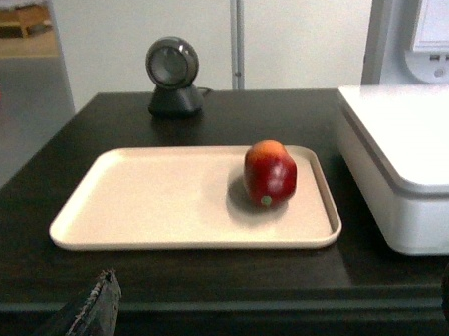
Q: How far ahead of your fingertips is the tray at [153, 199], counting only the way the gripper faces, in cm? A rough figure will do.
A: 33 cm.
Q: Would you say the mango at [270, 173] is less than 22 cm from the gripper's fingertips? Return a boolean.
A: False
Q: Lateral offset, tool tip to the tray at [153, 199], in cm? A rough figure will do.
A: Left 11 cm.
